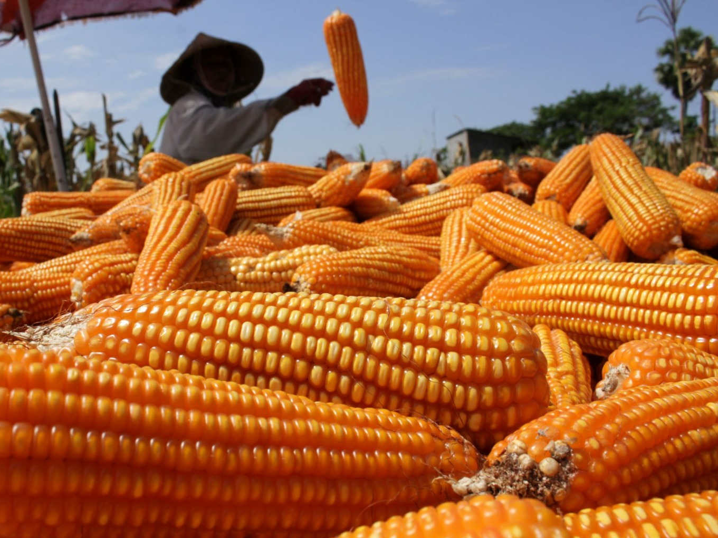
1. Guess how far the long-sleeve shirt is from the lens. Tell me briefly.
The long-sleeve shirt sits 3.0 metres from the camera.
